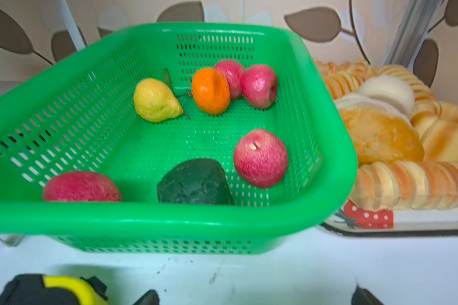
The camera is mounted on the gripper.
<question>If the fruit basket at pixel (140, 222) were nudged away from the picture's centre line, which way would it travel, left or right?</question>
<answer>Left.</answer>
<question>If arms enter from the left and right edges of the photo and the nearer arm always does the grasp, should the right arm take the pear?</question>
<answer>No.</answer>
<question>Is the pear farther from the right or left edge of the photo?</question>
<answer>Right.</answer>
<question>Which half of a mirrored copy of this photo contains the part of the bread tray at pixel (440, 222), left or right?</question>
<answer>Left.</answer>
